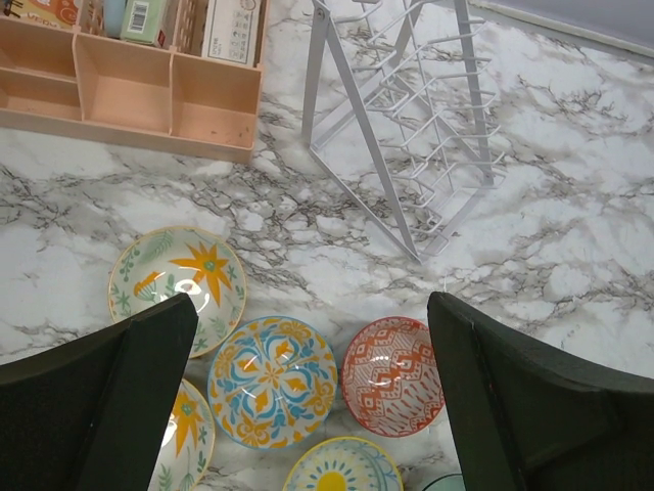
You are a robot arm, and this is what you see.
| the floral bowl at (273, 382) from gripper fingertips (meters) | 0.296 |
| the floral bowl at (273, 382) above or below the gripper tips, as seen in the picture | below |
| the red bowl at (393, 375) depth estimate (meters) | 0.447 |
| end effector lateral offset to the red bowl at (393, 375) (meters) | 0.079 right |
